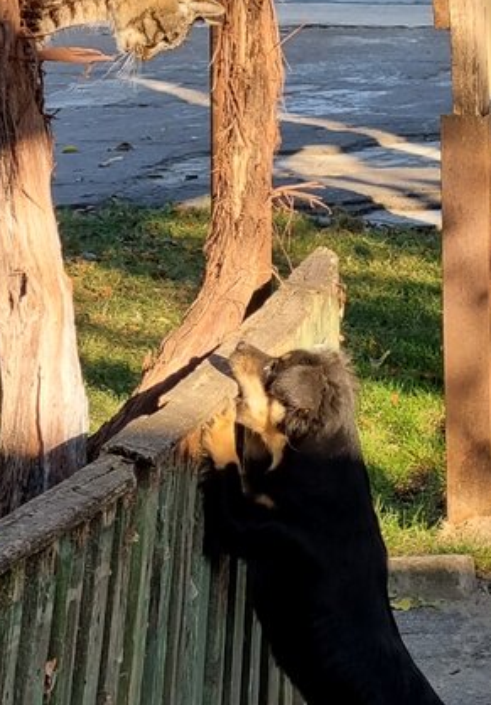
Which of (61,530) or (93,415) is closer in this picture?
(61,530)

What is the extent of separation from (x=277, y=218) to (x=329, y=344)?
583cm

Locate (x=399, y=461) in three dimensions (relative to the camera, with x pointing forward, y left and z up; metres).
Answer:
(7.27, -0.62, -0.44)

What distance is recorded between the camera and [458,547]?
6.32m

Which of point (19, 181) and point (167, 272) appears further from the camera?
point (167, 272)

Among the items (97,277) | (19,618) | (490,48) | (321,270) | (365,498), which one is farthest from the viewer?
(97,277)

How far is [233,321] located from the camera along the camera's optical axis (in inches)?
211

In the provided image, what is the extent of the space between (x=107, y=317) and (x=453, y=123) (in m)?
3.33

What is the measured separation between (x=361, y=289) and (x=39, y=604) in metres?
6.86

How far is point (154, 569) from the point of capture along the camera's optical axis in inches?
142

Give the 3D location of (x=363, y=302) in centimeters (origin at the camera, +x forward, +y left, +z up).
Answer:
(952, -62, 26)

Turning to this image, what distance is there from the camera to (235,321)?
537 centimetres

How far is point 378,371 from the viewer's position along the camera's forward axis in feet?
27.5

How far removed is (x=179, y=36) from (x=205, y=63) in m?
13.1

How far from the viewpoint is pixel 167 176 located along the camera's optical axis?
12960mm

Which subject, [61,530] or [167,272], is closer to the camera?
[61,530]

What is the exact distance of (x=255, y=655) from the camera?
4.24 meters

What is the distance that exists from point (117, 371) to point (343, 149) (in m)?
6.02

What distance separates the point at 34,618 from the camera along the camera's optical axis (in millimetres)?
3009

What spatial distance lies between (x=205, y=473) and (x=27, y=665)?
36.8 inches

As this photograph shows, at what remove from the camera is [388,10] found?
70.8ft

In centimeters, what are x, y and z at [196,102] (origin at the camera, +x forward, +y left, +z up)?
(1605, 43, 221)

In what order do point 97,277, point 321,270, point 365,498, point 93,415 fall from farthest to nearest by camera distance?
1. point 97,277
2. point 93,415
3. point 321,270
4. point 365,498
